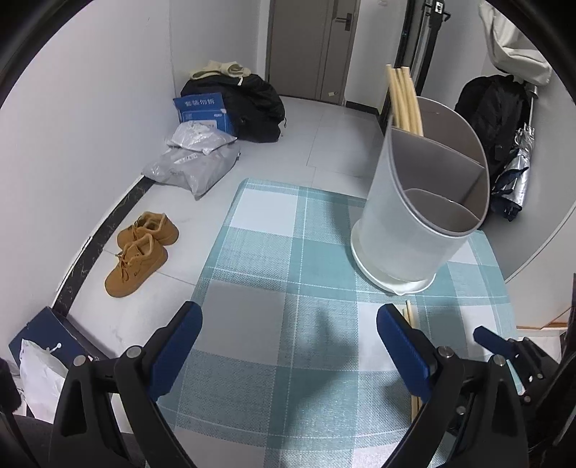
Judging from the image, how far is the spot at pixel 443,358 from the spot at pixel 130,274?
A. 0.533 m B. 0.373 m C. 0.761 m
C.
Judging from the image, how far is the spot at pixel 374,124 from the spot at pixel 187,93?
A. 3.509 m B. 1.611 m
B.
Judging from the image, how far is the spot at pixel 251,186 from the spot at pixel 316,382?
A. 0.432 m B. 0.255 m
B.
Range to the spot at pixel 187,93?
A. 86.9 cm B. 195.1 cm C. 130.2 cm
A.
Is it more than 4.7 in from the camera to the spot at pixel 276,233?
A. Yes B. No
A.
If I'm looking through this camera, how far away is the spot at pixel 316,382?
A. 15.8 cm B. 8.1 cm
A.
